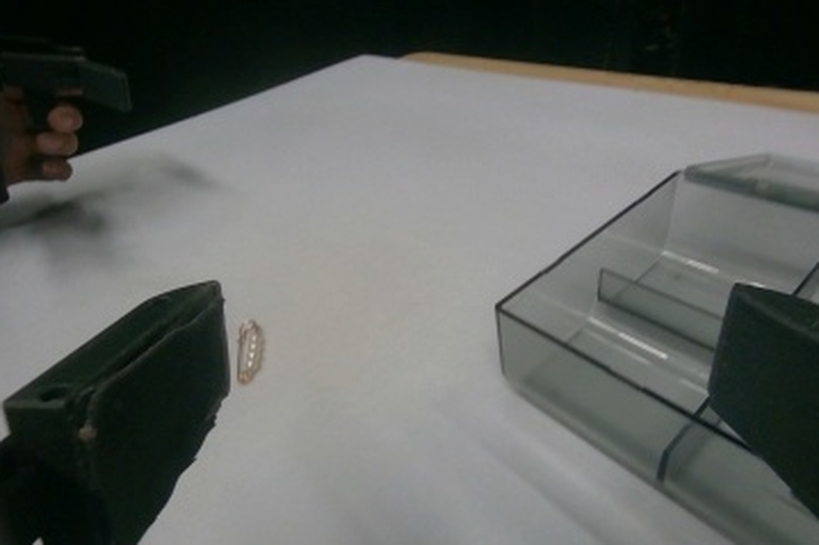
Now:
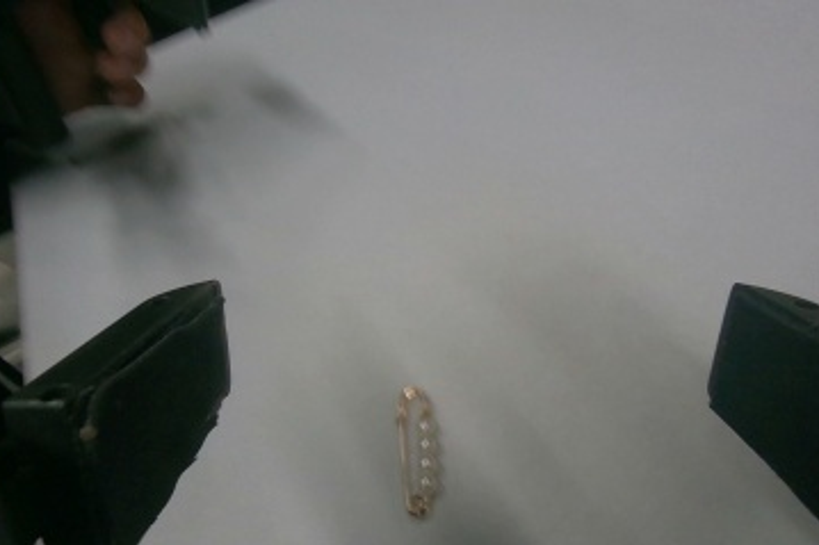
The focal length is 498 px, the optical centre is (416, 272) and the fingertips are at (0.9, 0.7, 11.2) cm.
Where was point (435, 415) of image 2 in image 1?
[264, 334]
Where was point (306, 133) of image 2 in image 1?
[205, 190]
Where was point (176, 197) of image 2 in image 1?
[105, 233]
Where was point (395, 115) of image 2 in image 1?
[272, 177]
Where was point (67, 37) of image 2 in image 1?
[16, 125]
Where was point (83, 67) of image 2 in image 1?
[25, 147]
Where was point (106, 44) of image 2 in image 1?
[50, 125]
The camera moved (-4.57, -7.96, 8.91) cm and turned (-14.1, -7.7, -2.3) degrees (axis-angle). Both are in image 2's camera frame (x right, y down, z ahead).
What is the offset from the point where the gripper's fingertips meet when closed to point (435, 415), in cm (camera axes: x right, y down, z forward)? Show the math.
In image 1: (264, 334)
Lens distortion: small
Corrected for the turn = (264, 334) rotated by (14.1, 7.7, 2.3) degrees = (335, 206)
Shift in y = 206 − 415 = -209 px
Pixels from centre = 206 − 272 = -66 px
Depth = (focal length × move down − pixels from centre × move ahead) ÷ shift = (498 × (-7.96) − (-66) × 8.91) ÷ (-209) = (-3964.08 − (-588.06)) ÷ (-209) = -3376.02 ÷ (-209) = 16.2 cm
Right of the camera = (x − centre x) × depth ÷ focal length = (435 − 416) × 16.2 ÷ 498 = 0.6 cm
Down from the camera = (y − centre y) × depth ÷ focal length = (415 − 272) × 16.2 ÷ 498 = 4.7 cm
From the fingertips = (right, down, depth) − fingertips = (0.6, 4.7, 16.2) − (0.9, 0.7, 11.2) = (-0.3, 4.0, 5.0) cm
If I closed now, would that point be between the fingertips? no
